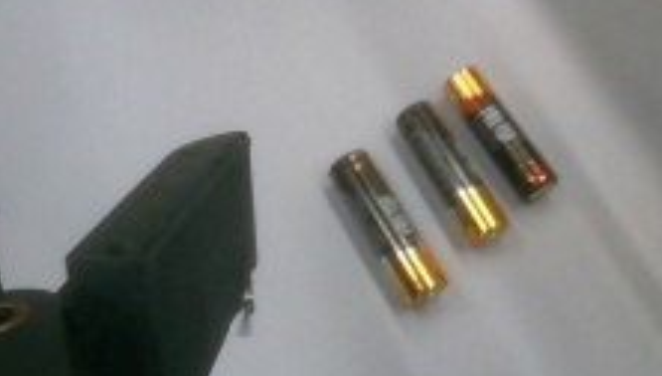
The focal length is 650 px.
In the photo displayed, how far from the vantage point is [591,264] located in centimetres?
19.5

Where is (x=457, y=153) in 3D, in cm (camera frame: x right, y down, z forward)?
(4.0, -1.1, 20.0)

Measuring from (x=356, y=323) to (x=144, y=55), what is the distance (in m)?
0.117

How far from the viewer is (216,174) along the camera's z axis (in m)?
0.087

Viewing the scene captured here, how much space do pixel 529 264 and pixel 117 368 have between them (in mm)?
148

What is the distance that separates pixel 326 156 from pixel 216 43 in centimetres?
6.0

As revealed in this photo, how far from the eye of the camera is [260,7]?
0.239 meters

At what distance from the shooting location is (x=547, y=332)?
0.612ft

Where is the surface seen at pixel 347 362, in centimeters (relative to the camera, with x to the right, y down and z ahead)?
(0.5, 4.8, 18.4)

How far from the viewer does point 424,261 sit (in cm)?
18.7

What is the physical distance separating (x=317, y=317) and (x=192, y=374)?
0.367 ft

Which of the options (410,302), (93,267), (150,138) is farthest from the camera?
(150,138)

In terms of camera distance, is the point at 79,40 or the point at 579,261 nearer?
the point at 579,261

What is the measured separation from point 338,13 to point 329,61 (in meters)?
0.022

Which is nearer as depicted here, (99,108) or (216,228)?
(216,228)

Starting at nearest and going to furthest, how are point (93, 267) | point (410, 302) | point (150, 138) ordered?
point (93, 267)
point (410, 302)
point (150, 138)

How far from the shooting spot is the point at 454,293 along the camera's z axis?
0.192 meters

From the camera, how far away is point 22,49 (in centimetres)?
22.9

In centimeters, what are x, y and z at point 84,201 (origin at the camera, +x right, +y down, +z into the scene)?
(-7.3, 0.3, 20.5)

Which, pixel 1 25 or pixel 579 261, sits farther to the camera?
pixel 1 25

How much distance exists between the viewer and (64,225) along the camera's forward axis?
0.201 meters

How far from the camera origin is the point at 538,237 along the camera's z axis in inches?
7.83
